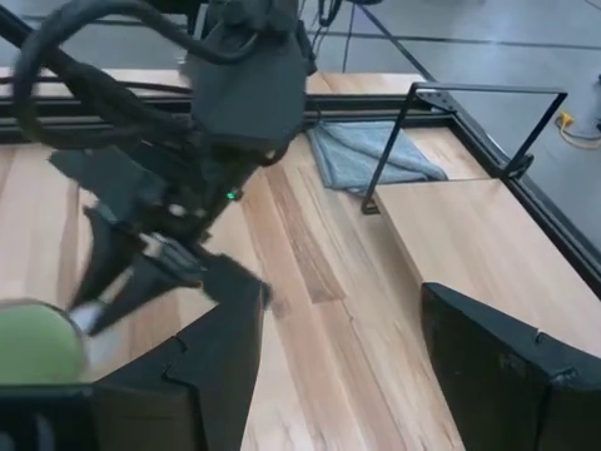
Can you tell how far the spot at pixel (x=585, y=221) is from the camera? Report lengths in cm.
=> 208 centimetres
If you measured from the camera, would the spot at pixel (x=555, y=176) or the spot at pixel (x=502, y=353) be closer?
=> The spot at pixel (x=502, y=353)
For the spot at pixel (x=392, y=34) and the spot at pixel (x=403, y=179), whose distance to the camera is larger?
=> The spot at pixel (x=392, y=34)
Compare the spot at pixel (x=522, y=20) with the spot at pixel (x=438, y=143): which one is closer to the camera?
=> The spot at pixel (x=438, y=143)
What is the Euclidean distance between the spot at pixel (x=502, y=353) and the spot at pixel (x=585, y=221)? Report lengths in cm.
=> 247 centimetres
